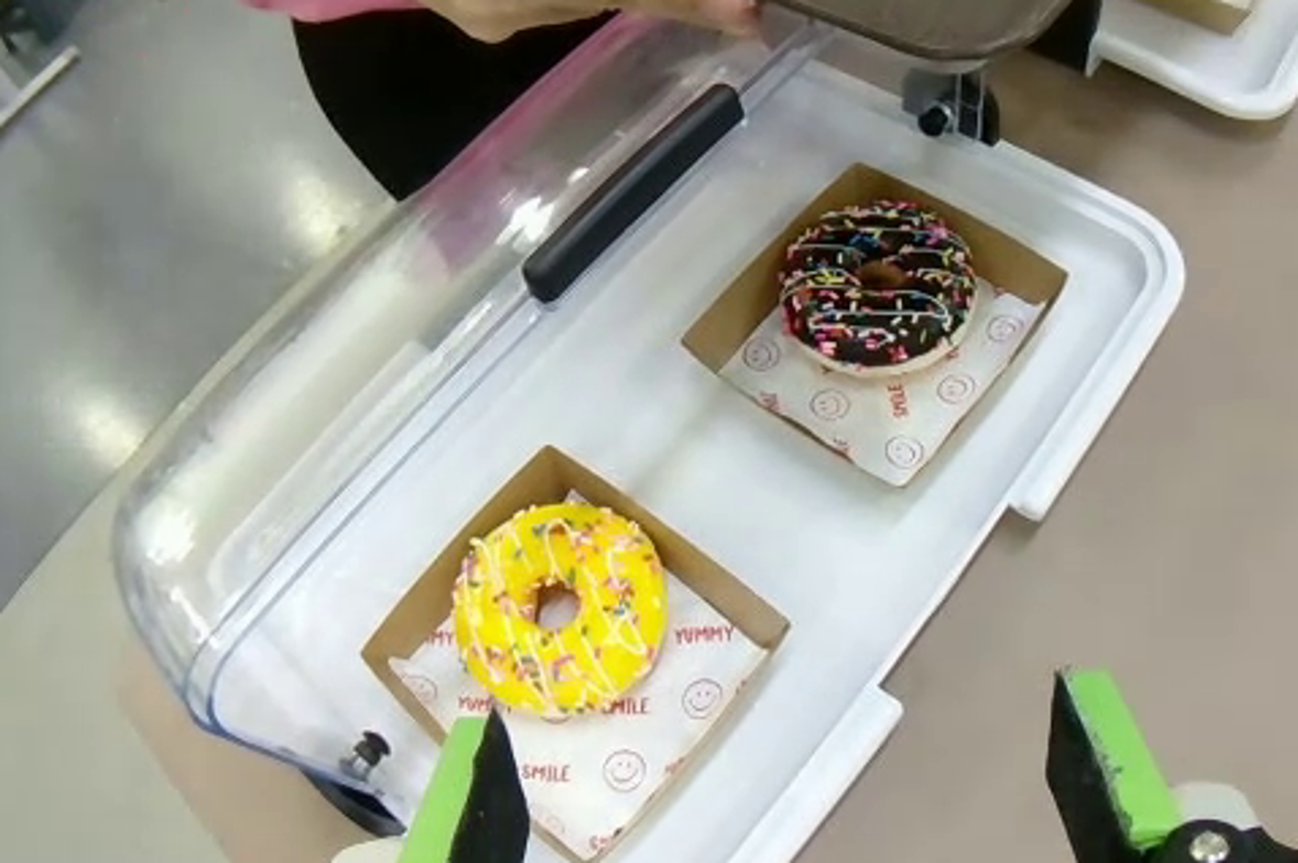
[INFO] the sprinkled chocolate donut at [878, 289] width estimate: 0.091m.
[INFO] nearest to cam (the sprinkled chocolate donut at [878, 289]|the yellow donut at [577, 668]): The yellow donut.
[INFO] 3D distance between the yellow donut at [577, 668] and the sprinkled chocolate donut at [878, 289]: 0.218m.
